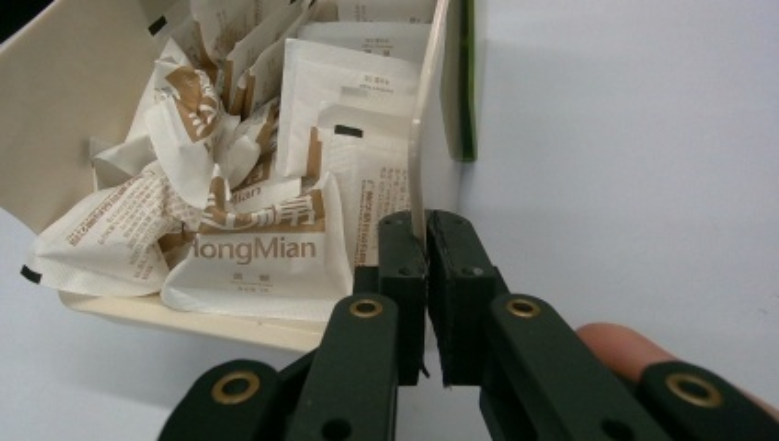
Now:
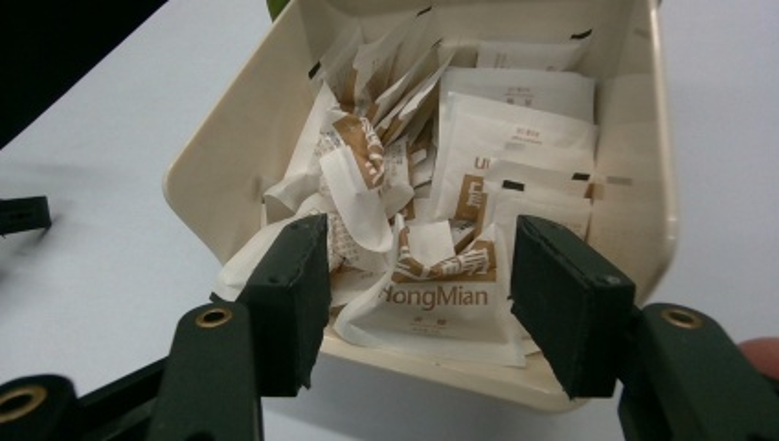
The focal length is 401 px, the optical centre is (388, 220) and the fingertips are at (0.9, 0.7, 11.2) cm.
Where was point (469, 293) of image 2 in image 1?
[294, 245]
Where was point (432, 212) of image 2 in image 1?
[283, 170]
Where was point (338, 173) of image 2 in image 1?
[162, 126]
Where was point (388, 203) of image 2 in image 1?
[235, 162]
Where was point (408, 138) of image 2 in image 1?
[274, 101]
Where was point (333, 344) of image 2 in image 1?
[153, 311]
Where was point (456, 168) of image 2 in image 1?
[302, 120]
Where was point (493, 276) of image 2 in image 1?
[321, 226]
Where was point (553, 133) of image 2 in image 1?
[404, 80]
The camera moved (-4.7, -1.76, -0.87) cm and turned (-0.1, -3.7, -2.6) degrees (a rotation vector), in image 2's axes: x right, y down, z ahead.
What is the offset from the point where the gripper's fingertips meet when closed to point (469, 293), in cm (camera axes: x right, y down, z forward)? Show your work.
Match in image 1: (294, 245)
Lens distortion: small
Corrected for the turn = (294, 245) rotated by (0.1, 3.7, 2.6) degrees = (320, 240)
Disparity in x = 320 − 469 = -149 px
Pixels from centre = 320 − 388 = -68 px
Depth = (focal length × move right − pixels from centre × move ahead) / disparity = (401 × (-4.7) − (-68) × (-0.87)) / (-149) = (-1884.7 − 59.16) / (-149) = -1943.86 / (-149) = 13.0 cm
Right of the camera = (x − centre x) × depth / focal length = (469 − 388) × 13.0 / 401 = 2.6 cm
Down from the camera = (y − centre y) × depth / focal length = (293 − 220) × 13.0 / 401 = 2.4 cm
From the fingertips = (right, down, depth) − fingertips = (2.6, 2.4, 13.0) − (0.9, 0.7, 11.2) = (1.7, 1.7, 1.8) cm
If I closed now, would that point be between the fingertips? no
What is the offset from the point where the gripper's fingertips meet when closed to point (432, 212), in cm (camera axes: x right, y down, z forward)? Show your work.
Match in image 1: (283, 170)
Lens distortion: small
Corrected for the turn = (283, 170) rotated by (0.1, 3.7, 2.6) degrees = (313, 166)
Disparity in x = 313 − 432 = -119 px
Pixels from centre = 313 − 388 = -75 px
Depth = (focal length × move right − pixels from centre × move ahead) / disparity = (401 × (-4.7) − (-75) × (-0.87)) / (-119) = (-1884.7 − 65.25) / (-119) = -1949.95 / (-119) = 16.4 cm
Right of the camera = (x − centre x) × depth / focal length = (432 − 388) × 16.4 / 401 = 1.8 cm
Down from the camera = (y − centre y) × depth / focal length = (212 − 220) × 16.4 / 401 = -0.3 cm
From the fingertips = (right, down, depth) − fingertips = (1.8, -0.3, 16.4) − (0.9, 0.7, 11.2) = (0.9, -1.0, 5.2) cm
If I closed now, would that point be between the fingertips? no
